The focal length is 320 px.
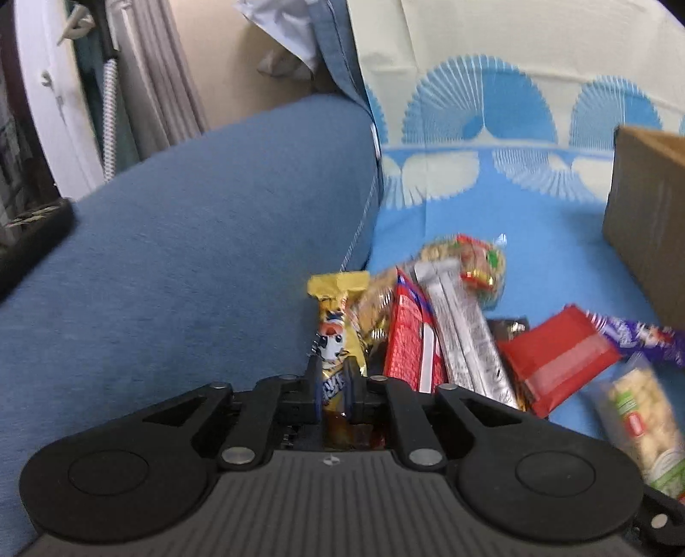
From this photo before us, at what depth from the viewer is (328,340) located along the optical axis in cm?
15.2

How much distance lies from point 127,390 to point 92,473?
0.064 metres

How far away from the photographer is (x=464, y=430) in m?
0.069

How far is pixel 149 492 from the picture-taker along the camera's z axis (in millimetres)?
42

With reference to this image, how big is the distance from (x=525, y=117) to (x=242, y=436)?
1.911 ft

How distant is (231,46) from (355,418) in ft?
2.448

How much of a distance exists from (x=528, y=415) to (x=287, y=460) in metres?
0.063

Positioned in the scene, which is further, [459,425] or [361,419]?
[361,419]

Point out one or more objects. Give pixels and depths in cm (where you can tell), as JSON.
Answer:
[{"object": "silver bar", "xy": [466, 334]}, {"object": "purple bar", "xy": [642, 334]}, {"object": "yellow snack bar", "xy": [336, 317], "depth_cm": 16.1}, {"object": "blue cushion", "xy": [192, 239]}, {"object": "red pack", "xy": [408, 342]}, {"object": "red bar", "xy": [556, 355]}]

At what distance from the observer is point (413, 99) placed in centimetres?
44.9

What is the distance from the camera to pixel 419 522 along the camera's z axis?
41 millimetres

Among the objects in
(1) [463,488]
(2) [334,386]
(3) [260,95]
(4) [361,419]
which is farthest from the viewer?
(3) [260,95]

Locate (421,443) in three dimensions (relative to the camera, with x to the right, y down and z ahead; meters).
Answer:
(0.019, 0.035, 0.064)

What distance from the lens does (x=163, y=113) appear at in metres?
0.526

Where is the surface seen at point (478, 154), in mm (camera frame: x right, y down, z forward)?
(239, -217, 456)

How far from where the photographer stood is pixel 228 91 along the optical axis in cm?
62.6

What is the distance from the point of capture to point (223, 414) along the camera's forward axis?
0.085 meters

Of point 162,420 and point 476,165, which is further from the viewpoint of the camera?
point 476,165
